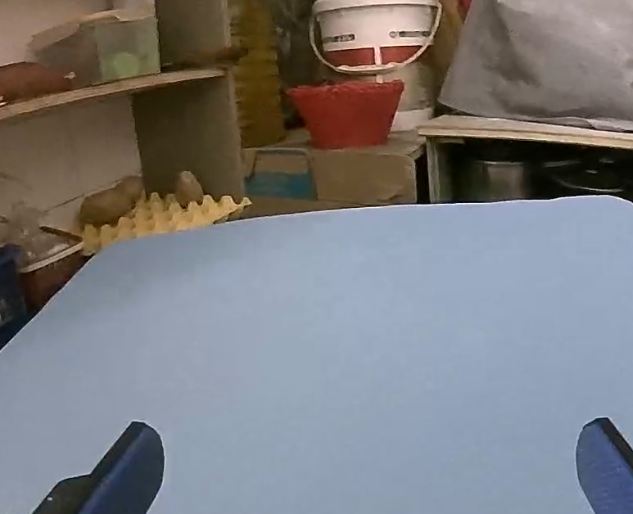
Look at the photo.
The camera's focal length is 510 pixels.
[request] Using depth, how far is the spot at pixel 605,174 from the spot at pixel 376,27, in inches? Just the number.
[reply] 23.5
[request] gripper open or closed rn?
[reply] It's open, with the two fingers well apart.
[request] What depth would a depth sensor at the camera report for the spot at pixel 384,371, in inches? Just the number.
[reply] 13.0
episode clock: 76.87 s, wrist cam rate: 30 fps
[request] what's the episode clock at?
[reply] The episode clock is at 76.87 s.
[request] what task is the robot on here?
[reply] No task is clear from this frame, since nothing is being held or worked on.
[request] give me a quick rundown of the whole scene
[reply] A plain light blue surface fills most of the view, with a dark gripper finger at each lower corner. Behind it is a cluttered storage area with shelves, a cardboard box, a red container, a white pail with a handle and a yellow egg tray. A grey covering sits on a wooden shelf at the right, with metal pots underneath.
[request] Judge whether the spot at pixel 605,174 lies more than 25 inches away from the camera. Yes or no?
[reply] yes
